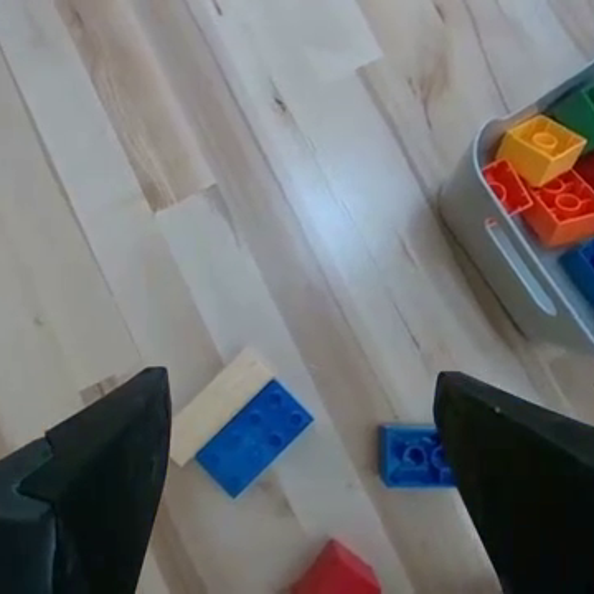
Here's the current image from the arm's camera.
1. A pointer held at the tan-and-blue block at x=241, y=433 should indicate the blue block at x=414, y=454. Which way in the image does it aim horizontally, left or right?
right
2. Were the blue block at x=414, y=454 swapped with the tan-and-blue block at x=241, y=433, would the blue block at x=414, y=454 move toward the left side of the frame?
yes
